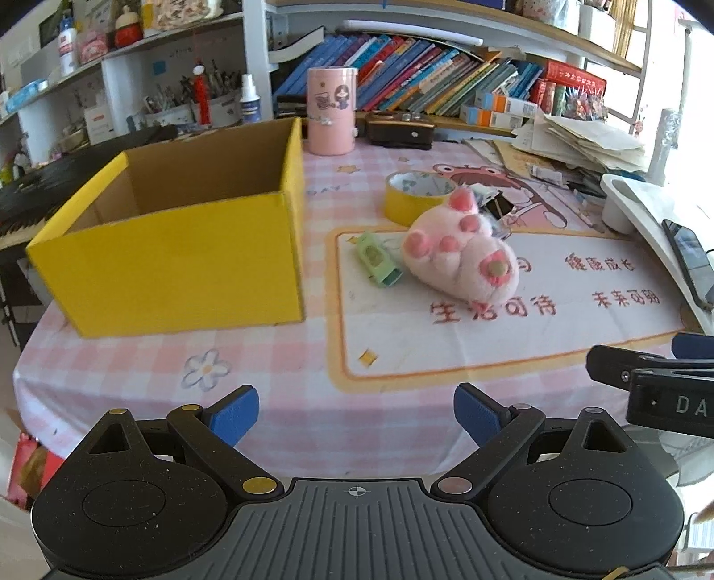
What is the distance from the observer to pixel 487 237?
0.849 feet

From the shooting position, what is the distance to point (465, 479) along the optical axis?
0.201 ft

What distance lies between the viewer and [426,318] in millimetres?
280

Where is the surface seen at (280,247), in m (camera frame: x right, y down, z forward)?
(-0.052, -0.040, 0.216)

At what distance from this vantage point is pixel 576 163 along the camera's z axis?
20.78 inches

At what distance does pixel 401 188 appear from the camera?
41.4 cm

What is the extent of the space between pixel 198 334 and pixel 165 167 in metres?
0.225

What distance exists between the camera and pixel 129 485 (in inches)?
2.01

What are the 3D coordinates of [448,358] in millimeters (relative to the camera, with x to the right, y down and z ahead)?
(70, 39, 251)

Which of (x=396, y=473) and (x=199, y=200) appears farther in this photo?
(x=199, y=200)

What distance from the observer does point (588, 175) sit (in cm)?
52.9

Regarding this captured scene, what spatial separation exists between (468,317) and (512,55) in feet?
2.524

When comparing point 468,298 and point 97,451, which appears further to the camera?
point 468,298

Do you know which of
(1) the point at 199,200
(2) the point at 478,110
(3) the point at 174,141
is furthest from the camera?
(2) the point at 478,110

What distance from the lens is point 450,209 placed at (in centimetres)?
27.1

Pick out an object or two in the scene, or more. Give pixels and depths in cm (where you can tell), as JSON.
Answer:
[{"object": "dark case", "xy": [399, 129], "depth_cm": 55.8}, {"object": "pink cylinder", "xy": [332, 111], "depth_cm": 48.9}, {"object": "open yellow cardboard box", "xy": [178, 263], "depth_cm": 21.0}, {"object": "yellow tape roll", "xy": [413, 196]}, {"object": "pink plush paw", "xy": [459, 250], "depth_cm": 25.8}]

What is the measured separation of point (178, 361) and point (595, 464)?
0.275 meters

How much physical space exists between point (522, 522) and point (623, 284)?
1.358 feet
